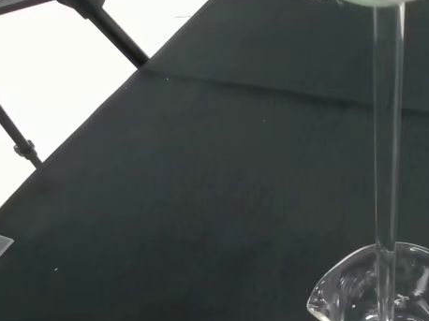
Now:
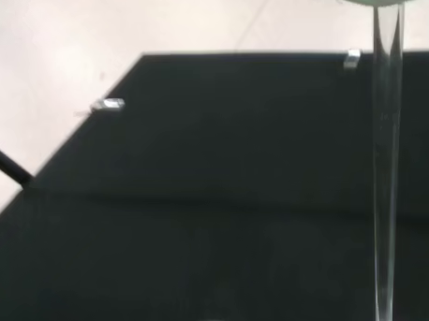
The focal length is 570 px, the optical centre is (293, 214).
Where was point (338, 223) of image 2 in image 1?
out of view
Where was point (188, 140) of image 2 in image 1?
[329, 31]
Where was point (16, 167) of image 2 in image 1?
[133, 44]
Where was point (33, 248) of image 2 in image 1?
[151, 136]
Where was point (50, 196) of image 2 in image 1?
[169, 80]
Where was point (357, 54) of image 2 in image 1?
out of view
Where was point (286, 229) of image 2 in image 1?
out of view
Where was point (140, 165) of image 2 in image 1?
[272, 54]
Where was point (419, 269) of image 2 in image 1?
out of view
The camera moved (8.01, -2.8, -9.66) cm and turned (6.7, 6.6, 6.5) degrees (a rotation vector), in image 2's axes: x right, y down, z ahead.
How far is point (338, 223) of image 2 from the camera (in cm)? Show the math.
Same point in image 1: out of view, so can't triangulate
Depth ≈ 57.3 cm
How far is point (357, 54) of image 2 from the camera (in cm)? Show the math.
Same point in image 1: out of view, so can't triangulate
Depth ≈ 82.8 cm
